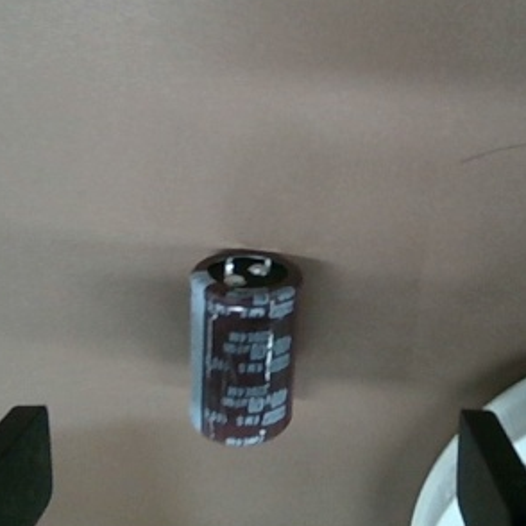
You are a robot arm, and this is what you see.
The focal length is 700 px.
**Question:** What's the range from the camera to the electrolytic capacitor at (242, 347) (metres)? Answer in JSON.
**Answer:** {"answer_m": 0.179}

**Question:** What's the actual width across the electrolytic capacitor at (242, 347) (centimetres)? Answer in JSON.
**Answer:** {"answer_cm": 2.7}

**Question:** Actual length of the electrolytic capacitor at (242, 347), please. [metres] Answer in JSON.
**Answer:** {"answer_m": 0.054}

